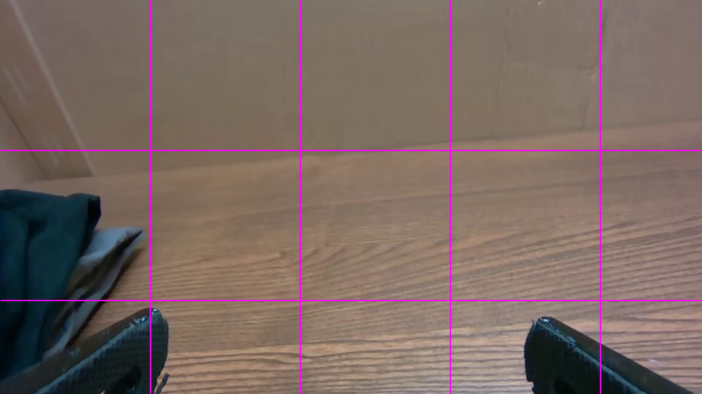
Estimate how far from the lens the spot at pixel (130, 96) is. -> From the viewpoint of this photo, the spot at pixel (130, 96) is 576 millimeters away.
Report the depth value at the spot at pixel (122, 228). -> Seen from the camera, the spot at pixel (122, 228) lies at a depth of 396 millimeters.
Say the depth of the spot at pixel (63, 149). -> Judging by eye, the spot at pixel (63, 149) is 612 millimeters from the camera.
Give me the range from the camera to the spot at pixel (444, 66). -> In camera coordinates, the spot at pixel (444, 66) has a depth of 569 millimeters.
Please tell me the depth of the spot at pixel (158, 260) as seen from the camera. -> From the viewpoint of this photo, the spot at pixel (158, 260) is 412 millimeters away.
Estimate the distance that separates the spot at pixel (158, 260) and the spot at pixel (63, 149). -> From the spot at pixel (158, 260) to the spot at pixel (63, 149) it is 358 millimeters.
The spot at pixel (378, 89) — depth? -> The spot at pixel (378, 89) appears at a camera distance of 582 millimeters.
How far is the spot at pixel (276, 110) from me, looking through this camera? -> The distance between the camera and the spot at pixel (276, 110) comes out to 592 millimeters.
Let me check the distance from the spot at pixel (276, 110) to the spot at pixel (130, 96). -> A string stretched from the spot at pixel (276, 110) to the spot at pixel (130, 96) would measure 223 millimeters.
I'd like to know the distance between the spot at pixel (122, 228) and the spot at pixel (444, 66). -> The spot at pixel (444, 66) lies at a distance from the spot at pixel (122, 228) of about 477 millimeters.
